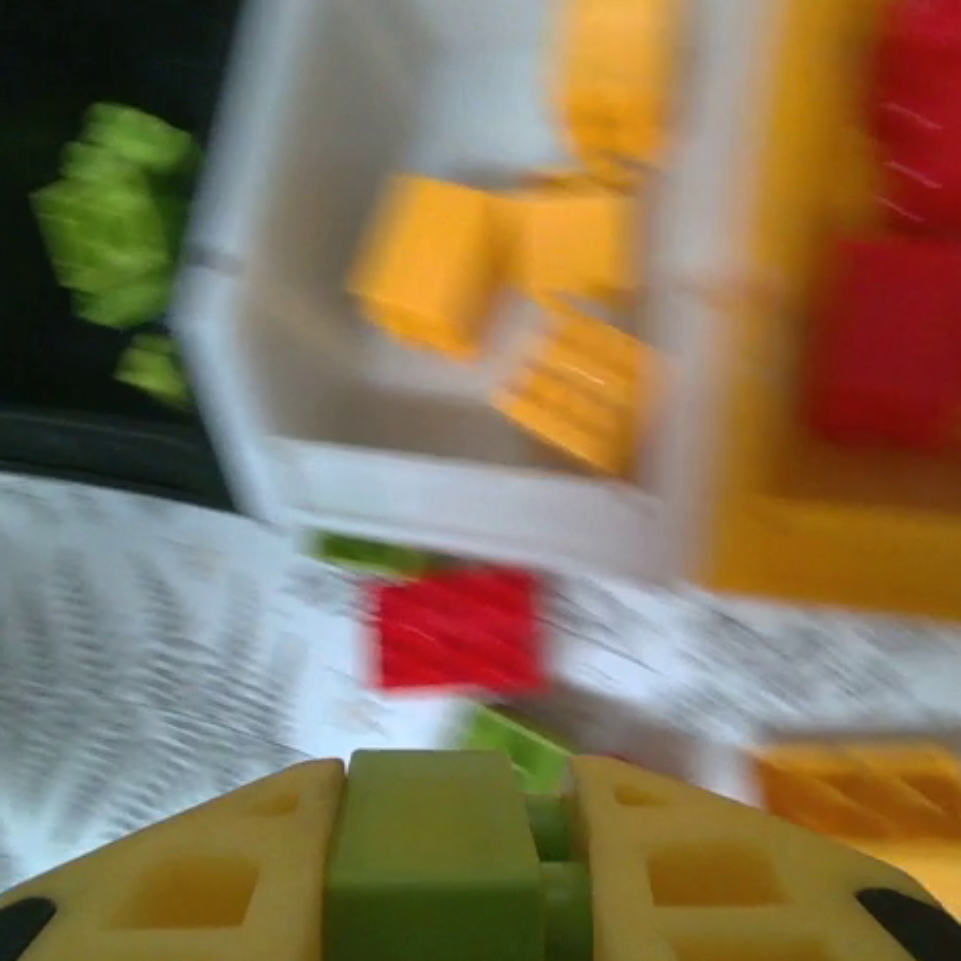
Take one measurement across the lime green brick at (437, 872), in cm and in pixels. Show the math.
Actual span: about 1.8 cm
Edges: (328, 872), (539, 872)
Span in the image = 539 - 328 = 211 px
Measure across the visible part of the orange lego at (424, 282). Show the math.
Actual span: about 4.6 cm
Edges: (406, 343), (453, 185)
Span in the image = sqrt((453 - 406)^2 + (343 - 185)^2) = 165 px
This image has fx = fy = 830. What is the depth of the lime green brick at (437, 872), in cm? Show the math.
Depth = focal length * actual span / span in the image = 830 * 1.8 / 211 = 7.1 cm
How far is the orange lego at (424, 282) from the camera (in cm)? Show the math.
Depth = focal length * actual span / span in the image = 830 * 4.6 / 165 = 23.1 cm
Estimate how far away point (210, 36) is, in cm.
29.5
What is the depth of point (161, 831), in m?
0.07
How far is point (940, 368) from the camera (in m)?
0.18
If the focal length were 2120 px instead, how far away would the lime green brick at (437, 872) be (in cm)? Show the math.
Depth = focal length * actual span / span in the image = 2120 * 1.8 / 211 = 18.1 cm
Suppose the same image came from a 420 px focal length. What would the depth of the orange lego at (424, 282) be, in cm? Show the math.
Depth = focal length * actual span / span in the image = 420 * 4.6 / 165 = 11.7 cm
